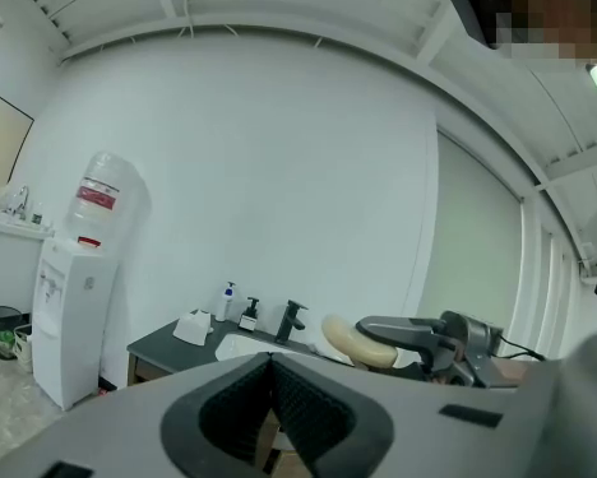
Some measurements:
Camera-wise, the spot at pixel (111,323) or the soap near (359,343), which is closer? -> the soap near (359,343)
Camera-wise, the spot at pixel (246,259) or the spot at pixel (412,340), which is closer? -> the spot at pixel (412,340)
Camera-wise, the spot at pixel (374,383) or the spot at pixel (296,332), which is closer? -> the spot at pixel (374,383)
